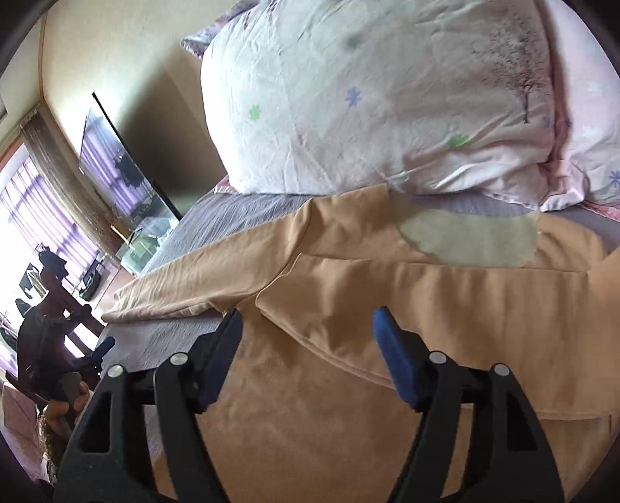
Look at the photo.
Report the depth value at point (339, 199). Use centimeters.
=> Roughly 26.1cm
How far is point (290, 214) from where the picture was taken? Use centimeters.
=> Roughly 30.8cm
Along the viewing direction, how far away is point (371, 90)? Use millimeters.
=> Roughly 170mm
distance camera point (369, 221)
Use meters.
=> Roughly 0.237m
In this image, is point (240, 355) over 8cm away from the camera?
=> Yes
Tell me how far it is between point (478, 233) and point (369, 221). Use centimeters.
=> Roughly 11.8cm
